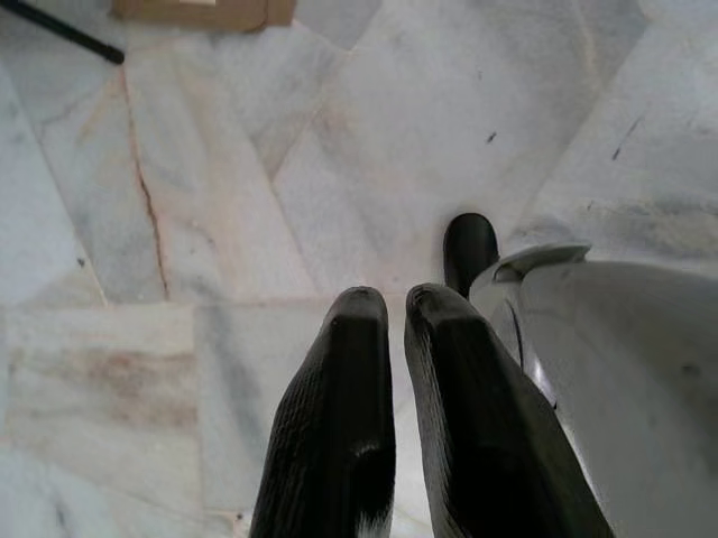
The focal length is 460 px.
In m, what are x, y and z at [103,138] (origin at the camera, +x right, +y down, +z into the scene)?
(-0.409, -0.208, 0.717)

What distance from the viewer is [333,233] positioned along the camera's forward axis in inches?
25.97

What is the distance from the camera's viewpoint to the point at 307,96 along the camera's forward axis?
66.0 centimetres

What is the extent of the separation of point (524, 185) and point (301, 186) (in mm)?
315

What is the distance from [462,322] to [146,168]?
2.434 feet

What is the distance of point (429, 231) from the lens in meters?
0.640

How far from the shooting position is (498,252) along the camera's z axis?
619 millimetres

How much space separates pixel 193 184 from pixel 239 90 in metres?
0.158

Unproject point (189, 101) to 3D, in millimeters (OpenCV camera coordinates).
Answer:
(-264, -257, 691)

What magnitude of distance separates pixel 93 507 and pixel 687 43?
1123 millimetres

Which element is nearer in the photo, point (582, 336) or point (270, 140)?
point (582, 336)

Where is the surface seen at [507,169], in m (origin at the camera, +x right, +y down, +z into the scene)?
(0.201, -0.137, 0.624)

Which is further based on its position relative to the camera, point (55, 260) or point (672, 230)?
point (55, 260)

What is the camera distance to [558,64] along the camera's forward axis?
611 mm

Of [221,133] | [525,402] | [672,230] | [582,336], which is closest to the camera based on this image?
[525,402]

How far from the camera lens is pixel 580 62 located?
0.608 meters

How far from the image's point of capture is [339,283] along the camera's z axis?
661mm

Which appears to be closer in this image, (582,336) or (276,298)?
(582,336)

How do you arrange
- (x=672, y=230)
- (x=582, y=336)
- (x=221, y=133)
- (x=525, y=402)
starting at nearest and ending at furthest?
(x=525, y=402) → (x=582, y=336) → (x=672, y=230) → (x=221, y=133)

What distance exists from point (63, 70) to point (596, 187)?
2.738ft

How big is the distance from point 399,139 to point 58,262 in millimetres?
581

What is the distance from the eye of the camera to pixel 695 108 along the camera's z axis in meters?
0.594

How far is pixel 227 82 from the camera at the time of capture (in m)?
0.679
